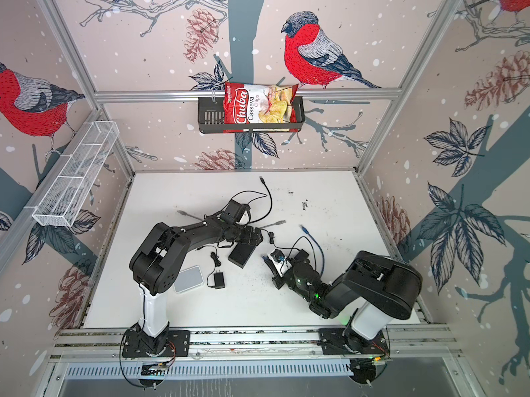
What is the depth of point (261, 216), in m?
1.061
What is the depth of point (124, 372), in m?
0.698
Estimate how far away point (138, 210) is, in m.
1.090
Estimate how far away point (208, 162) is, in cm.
126.5
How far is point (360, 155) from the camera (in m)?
1.235
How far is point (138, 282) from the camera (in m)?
0.542
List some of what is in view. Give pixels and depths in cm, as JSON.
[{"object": "black power adapter with cord", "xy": [219, 278], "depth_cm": 85.8}, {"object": "white wire mesh shelf", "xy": [66, 192], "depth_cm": 74.5}]
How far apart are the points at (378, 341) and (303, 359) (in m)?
0.240
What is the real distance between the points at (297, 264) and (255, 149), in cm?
66.6
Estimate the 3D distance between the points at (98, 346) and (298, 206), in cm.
89.8
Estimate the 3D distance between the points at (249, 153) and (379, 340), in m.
0.896
